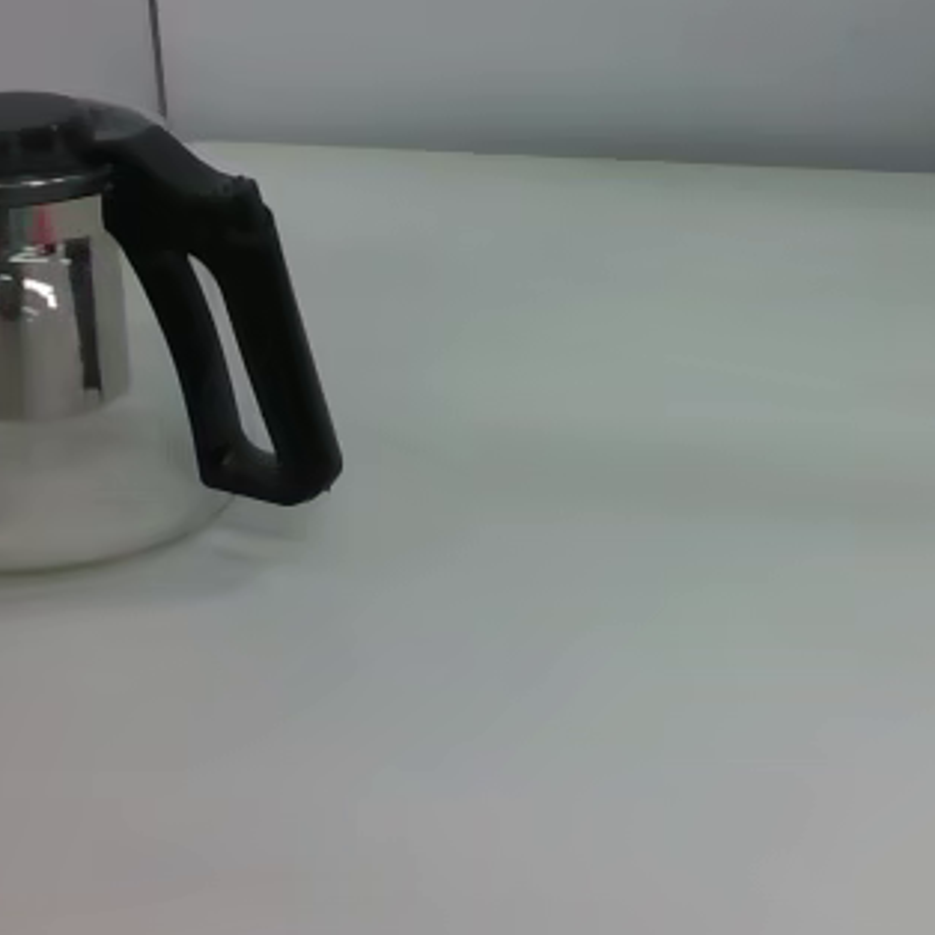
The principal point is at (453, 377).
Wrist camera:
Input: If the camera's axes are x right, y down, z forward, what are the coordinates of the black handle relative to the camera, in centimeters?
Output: (-7.3, -4.5, 46.8)
